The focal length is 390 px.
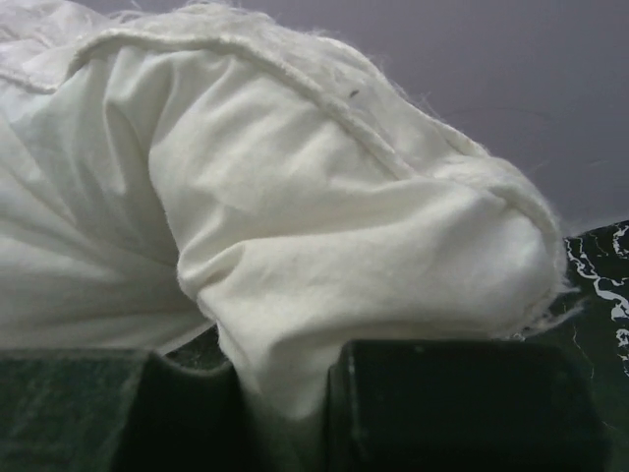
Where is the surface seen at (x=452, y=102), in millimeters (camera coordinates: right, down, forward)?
(170, -170, 477)

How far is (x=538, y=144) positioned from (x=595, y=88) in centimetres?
8.3

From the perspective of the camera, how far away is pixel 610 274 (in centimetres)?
50.1

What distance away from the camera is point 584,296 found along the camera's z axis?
1.642ft

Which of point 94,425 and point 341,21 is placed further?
point 341,21

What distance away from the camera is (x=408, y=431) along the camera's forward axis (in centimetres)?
3.0

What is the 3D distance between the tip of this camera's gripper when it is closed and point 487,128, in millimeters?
439

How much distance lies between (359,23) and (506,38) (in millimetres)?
162

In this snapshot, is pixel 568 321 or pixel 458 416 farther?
pixel 568 321

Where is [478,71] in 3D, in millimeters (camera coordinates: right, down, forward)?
(189, -195, 445)

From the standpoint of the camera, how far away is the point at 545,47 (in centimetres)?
41.4

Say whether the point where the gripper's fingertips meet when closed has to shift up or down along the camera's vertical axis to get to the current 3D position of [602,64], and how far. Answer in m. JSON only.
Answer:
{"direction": "up", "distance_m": 0.206}

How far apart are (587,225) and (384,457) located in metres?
0.661

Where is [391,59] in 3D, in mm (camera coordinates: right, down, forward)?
(90, -213, 455)

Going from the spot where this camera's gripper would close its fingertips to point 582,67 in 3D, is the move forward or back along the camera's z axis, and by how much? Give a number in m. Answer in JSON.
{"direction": "forward", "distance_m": 0.270}

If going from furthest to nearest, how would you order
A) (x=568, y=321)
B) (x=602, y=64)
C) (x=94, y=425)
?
(x=568, y=321) → (x=602, y=64) → (x=94, y=425)

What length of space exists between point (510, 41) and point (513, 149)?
5.46 inches

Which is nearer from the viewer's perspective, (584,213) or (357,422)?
(357,422)

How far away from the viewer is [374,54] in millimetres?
455

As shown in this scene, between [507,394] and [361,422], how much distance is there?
13 millimetres

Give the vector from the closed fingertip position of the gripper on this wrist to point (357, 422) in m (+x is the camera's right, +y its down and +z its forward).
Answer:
(0.011, -0.002, -0.119)

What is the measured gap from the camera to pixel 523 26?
1.327 ft

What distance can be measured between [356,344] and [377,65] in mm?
484

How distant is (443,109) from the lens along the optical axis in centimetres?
48.5

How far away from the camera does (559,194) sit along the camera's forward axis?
53.4 centimetres

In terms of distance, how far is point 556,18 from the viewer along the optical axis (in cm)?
39.4

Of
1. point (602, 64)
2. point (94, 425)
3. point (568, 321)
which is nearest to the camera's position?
point (94, 425)
